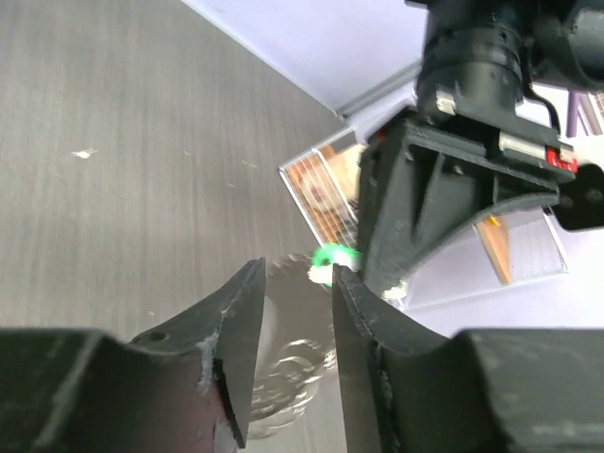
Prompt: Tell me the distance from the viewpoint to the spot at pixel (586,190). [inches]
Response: Approximately 8.4 inches.

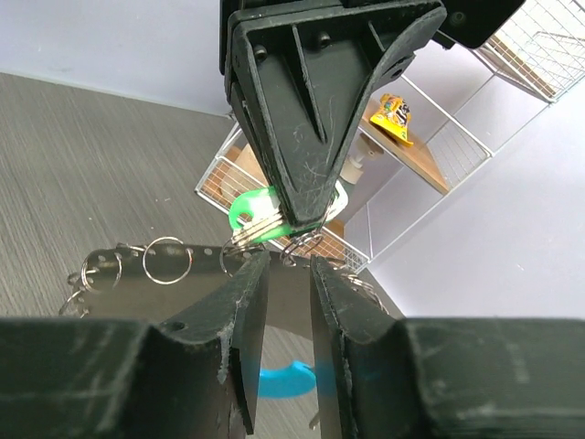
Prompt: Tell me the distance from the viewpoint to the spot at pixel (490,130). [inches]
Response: Approximately 24.1 inches.

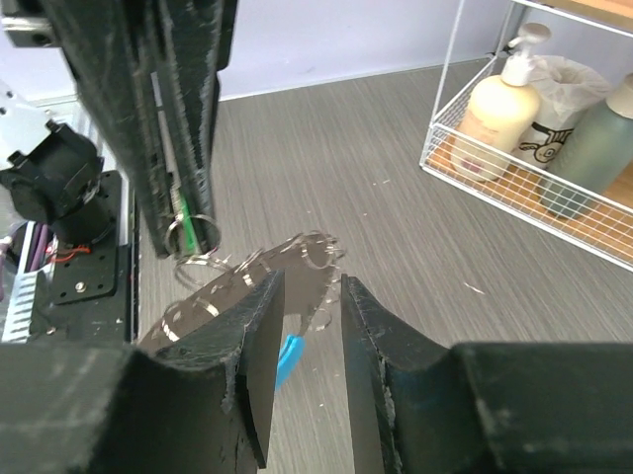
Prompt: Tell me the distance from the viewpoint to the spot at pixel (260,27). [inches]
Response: Approximately 25.2 inches.

